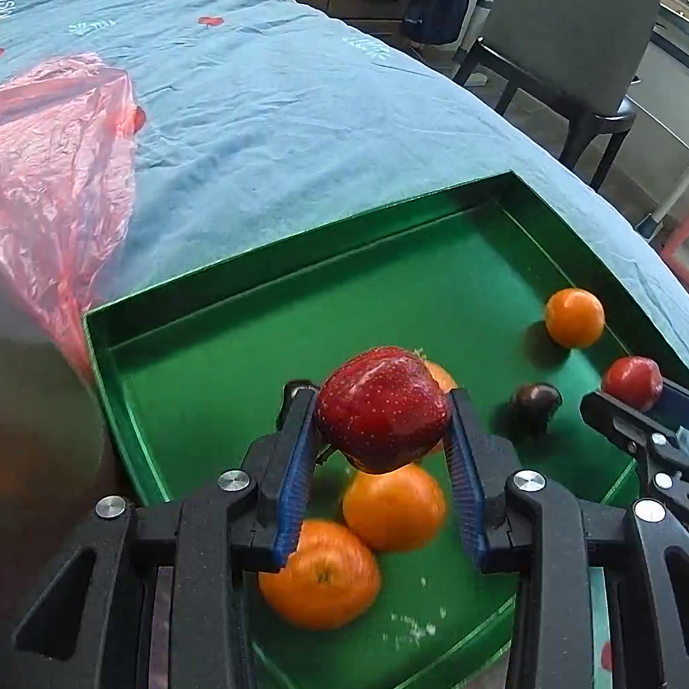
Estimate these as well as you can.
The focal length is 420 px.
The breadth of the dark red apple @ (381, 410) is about 0.032 m.
